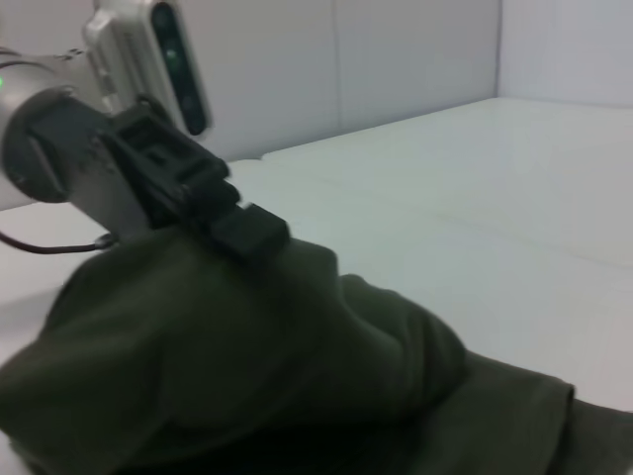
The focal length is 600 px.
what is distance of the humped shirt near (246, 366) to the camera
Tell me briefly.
Relative to the camera, the humped shirt near (246, 366) sits at a depth of 263 millimeters.
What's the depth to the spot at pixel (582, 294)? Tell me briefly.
The z-distance from the camera to the spot at pixel (582, 294) is 457 millimeters.
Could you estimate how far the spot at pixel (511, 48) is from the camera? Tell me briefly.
The spot at pixel (511, 48) lies at roughly 1208 millimeters from the camera.
